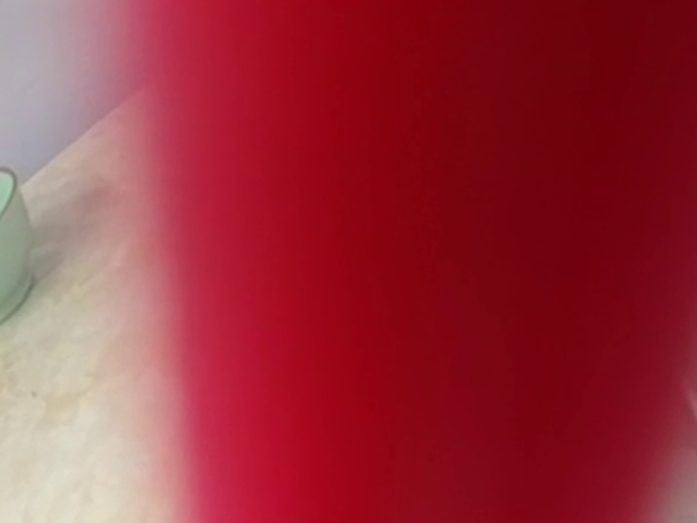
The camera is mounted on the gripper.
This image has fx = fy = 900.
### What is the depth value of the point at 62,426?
39.7 centimetres

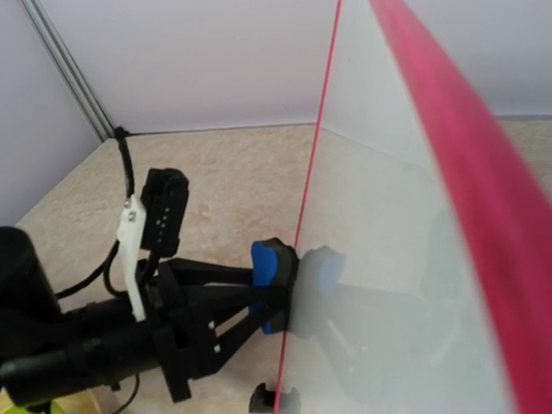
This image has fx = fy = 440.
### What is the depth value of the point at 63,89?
93.9 centimetres

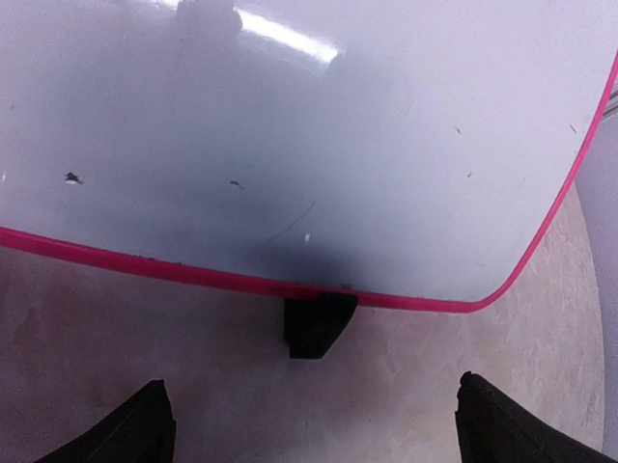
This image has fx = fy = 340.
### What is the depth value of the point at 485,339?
18.4 centimetres

